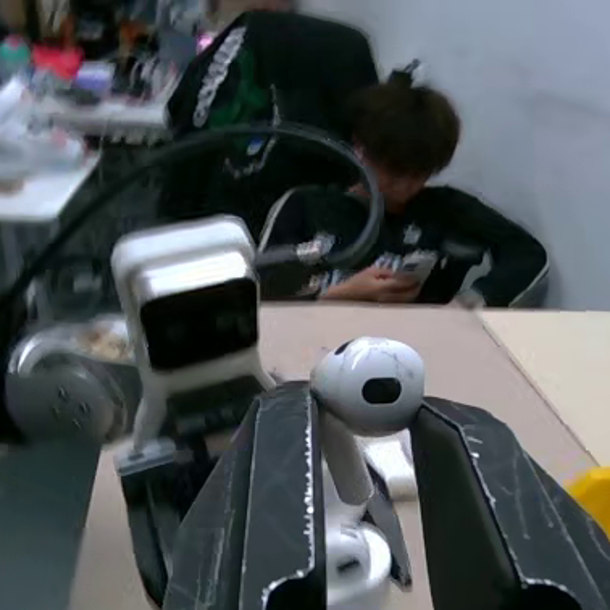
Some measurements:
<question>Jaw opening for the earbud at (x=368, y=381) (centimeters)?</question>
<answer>That'd be about 1.7 cm.</answer>
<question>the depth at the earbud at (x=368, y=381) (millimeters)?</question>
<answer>About 93 mm.</answer>
